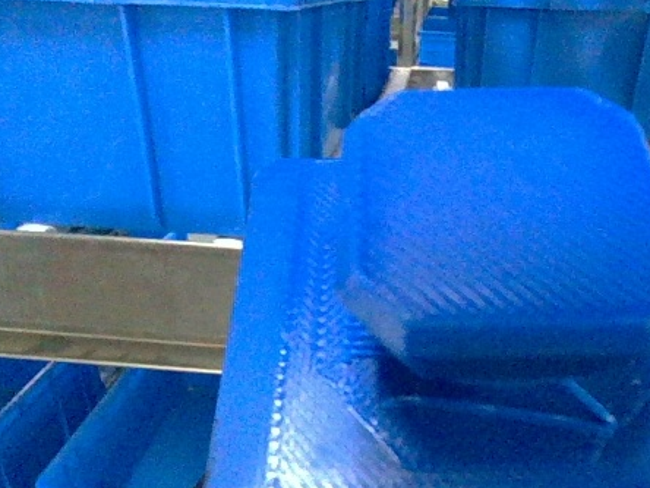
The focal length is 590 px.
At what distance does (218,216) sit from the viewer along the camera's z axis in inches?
17.03

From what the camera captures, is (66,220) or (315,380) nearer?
(315,380)

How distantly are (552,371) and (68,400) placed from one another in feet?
3.439

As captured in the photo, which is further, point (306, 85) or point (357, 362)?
point (306, 85)

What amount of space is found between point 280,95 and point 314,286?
348 mm

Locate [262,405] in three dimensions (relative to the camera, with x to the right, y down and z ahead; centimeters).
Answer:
(-0.7, 1.7, 6.4)

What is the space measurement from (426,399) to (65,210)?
0.441 m

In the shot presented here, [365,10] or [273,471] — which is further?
[365,10]

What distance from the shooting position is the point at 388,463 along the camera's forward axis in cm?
5.7

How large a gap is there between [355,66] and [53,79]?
0.427 metres

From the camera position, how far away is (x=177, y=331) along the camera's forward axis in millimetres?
413

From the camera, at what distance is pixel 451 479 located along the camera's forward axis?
5.6 centimetres

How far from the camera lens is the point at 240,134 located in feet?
1.329

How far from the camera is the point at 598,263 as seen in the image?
0.055m

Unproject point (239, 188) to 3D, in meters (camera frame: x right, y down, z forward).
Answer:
(-0.058, -0.038, 0.419)

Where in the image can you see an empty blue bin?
(126, 474)

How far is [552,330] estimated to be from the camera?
0.166ft

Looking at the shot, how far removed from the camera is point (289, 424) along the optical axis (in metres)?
0.061
